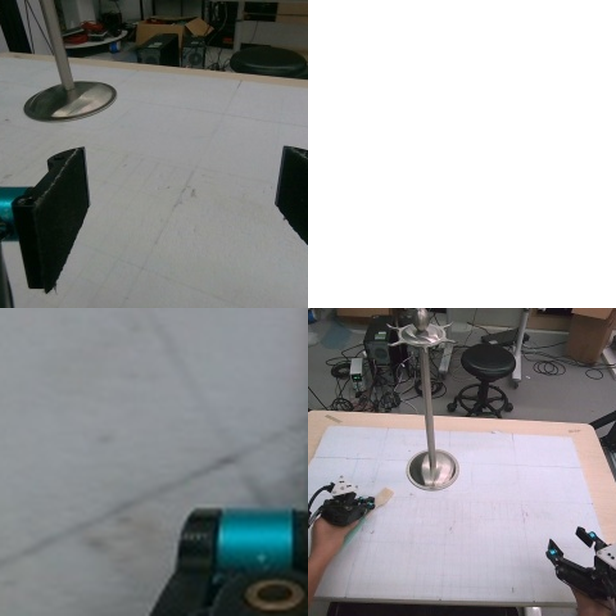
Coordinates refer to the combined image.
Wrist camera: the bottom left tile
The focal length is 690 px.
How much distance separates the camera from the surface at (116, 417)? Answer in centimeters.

around 12.9cm

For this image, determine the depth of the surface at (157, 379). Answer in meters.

around 0.132m

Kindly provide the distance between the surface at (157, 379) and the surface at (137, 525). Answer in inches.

around 1.2in

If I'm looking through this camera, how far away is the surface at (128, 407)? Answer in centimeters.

around 12.9cm

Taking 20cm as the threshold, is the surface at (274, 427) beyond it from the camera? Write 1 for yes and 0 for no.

0

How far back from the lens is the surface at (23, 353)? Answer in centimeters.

around 13.9cm

